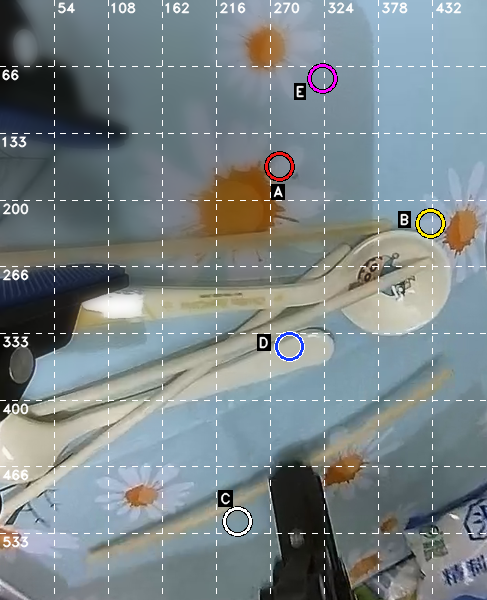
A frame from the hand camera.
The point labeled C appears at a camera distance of 23.3 cm.
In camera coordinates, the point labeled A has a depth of 15.4 cm.
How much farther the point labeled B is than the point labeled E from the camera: 4.2 cm.
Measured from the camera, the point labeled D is 18.6 cm away.
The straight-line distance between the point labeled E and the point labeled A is 3.3 cm.
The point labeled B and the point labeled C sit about 17.3 cm from each other.
